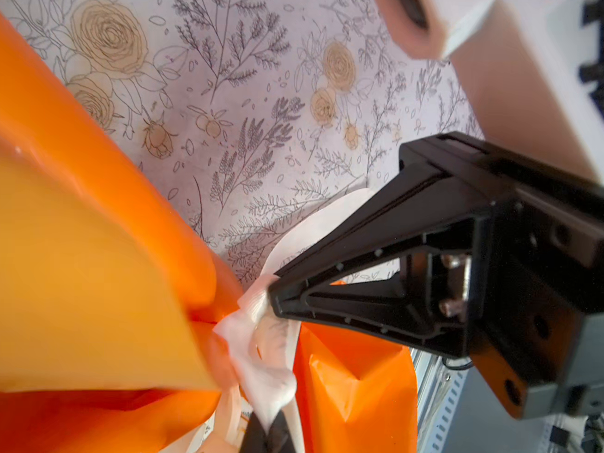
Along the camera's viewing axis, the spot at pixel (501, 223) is 105 mm out.
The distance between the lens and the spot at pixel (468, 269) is 111 mm.
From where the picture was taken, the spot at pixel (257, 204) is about 231 mm away.
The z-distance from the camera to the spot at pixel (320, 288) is 136 mm.
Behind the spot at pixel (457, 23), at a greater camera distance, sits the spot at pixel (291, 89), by 166 mm.
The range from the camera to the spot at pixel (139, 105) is 180 mm.
